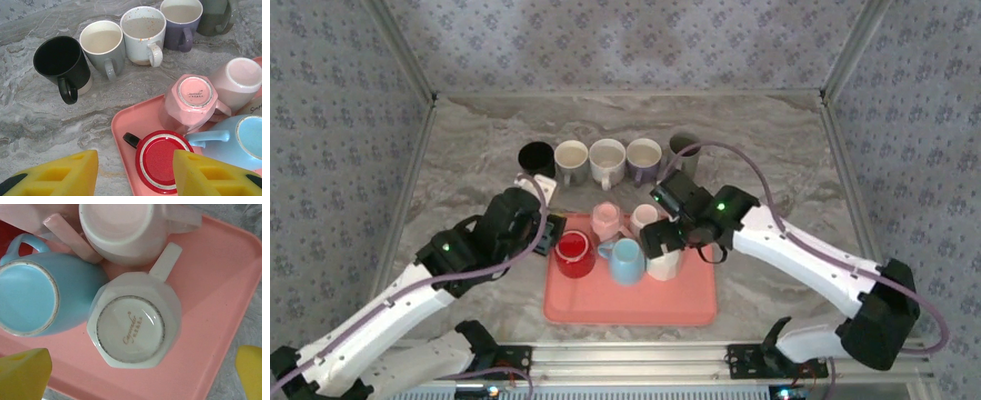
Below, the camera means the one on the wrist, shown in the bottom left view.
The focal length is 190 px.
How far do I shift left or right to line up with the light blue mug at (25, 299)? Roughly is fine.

left: 9 centimetres

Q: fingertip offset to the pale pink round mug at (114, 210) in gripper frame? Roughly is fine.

left: 2 centimetres; up: 6 centimetres; forward: 7 centimetres

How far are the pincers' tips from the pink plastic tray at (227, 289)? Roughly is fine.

17 centimetres

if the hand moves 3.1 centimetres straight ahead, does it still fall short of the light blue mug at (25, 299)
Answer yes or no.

yes

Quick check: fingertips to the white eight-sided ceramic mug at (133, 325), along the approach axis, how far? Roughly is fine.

3 centimetres

